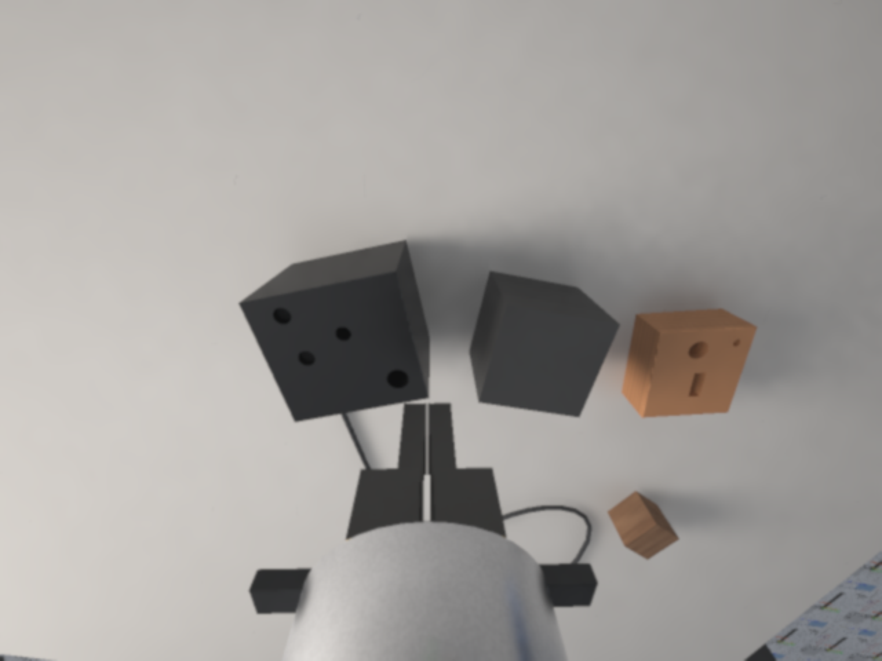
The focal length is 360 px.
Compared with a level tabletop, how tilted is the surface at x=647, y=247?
~0 degrees.
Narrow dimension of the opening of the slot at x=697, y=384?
~0.8 centimetres.
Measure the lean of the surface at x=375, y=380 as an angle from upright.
~90 degrees.
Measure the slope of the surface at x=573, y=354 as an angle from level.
~0 degrees.
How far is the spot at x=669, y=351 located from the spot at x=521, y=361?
~10.8 centimetres.
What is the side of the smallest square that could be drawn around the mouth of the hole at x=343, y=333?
~0.8 centimetres.
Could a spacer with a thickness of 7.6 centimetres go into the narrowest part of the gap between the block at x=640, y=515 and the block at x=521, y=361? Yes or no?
Yes.
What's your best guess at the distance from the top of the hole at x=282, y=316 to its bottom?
~0.5 centimetres.
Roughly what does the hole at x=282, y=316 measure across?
~0.9 centimetres.
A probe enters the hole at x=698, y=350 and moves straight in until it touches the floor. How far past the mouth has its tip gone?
~0.9 centimetres.
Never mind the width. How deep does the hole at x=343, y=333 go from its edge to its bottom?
~1.1 centimetres.
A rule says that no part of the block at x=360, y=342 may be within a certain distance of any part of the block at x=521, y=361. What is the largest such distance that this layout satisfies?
~3.0 centimetres.
